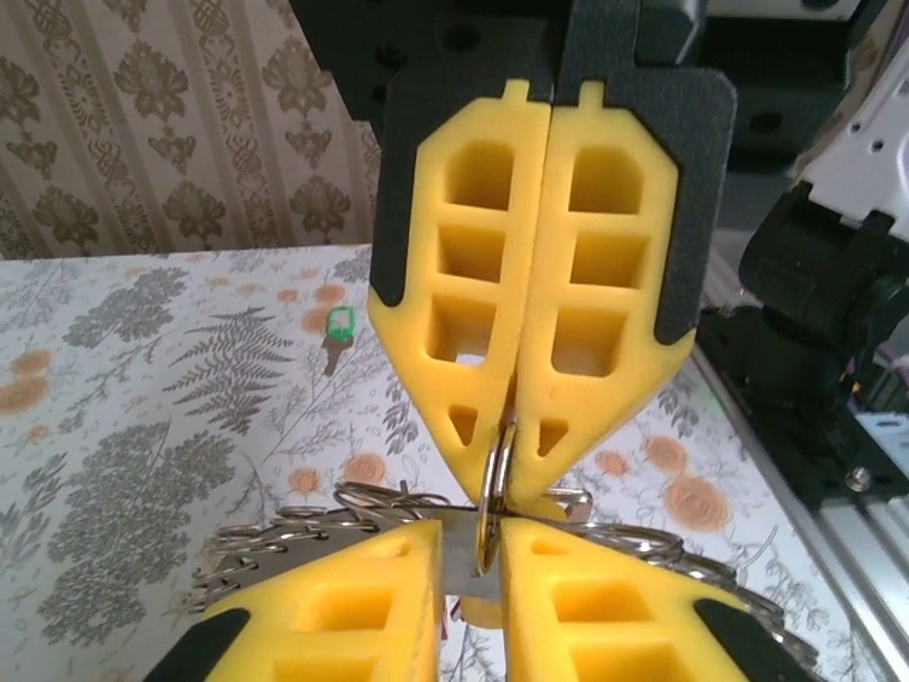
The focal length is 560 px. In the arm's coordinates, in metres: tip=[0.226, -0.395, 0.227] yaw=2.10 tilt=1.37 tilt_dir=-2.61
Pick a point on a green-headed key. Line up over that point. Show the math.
Green-headed key: pixel (340, 324)
Spot straight below the gripper: (469, 544)
Offset right in the image ≈ -0.113 m
Offset up in the image ≈ 0.341 m
Image right, in the arm's axes = (cos(yaw), sin(yaw)) = (cos(2.10), sin(2.10)) = (-0.505, 0.863)
Image up, in the arm's axes = (-sin(yaw), cos(yaw)) = (-0.863, -0.505)
Move = offset right × image right + offset up × image up = -0.113 × (-0.505, 0.863) + 0.341 × (-0.863, -0.505) = (-0.237, -0.270) m
New position = tip + move = (0.226, -0.395) + (-0.237, -0.270) = (-0.011, -0.665) m
Length of the move = √((-0.237)² + (-0.270)²) = 0.359 m
Lined up before moving (within 0.02 m)? 0.359 ≥ 0.02, so no
